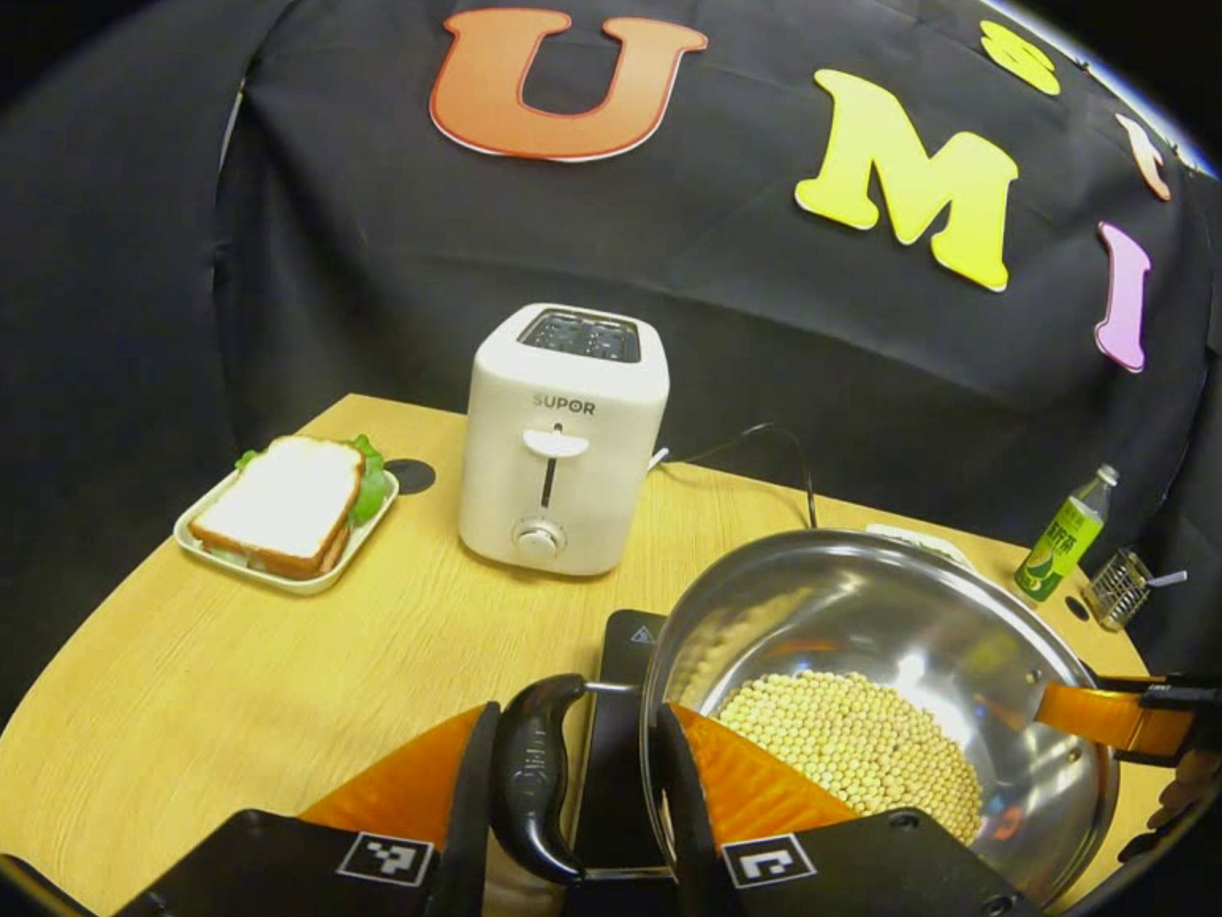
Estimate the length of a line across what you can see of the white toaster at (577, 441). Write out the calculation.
Real span ≈ 10.8 cm
Opposite edges: (467, 420), (650, 456)
Span in the image = √((650 − 467)² + (456 − 420)²) = 187 px
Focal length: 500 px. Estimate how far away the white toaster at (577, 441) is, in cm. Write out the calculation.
Distance from the camera = focal length × real span / span in the image = 500 × 10.8 / 187 = 28.9 cm
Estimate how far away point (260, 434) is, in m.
0.539
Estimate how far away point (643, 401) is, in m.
0.267
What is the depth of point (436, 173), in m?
0.419
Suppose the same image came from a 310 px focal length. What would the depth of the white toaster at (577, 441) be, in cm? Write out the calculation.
Distance from the camera = focal length × real span / span in the image = 310 × 10.8 / 187 = 17.9 cm
